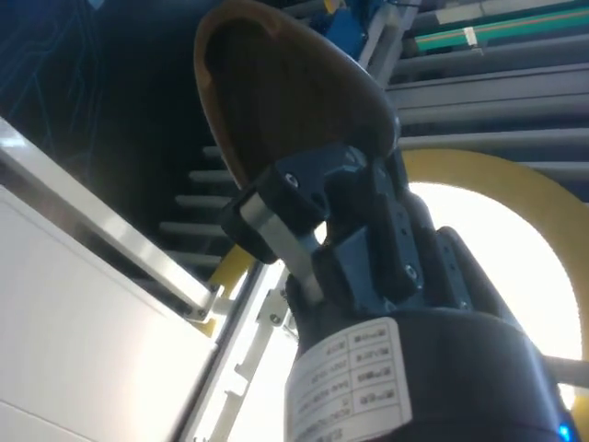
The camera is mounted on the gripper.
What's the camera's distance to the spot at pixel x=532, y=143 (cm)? About 229.0 centimetres
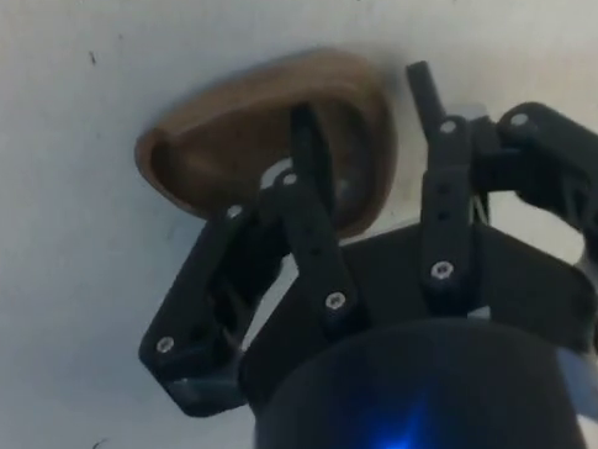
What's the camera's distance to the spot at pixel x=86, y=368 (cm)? About 38.6 centimetres
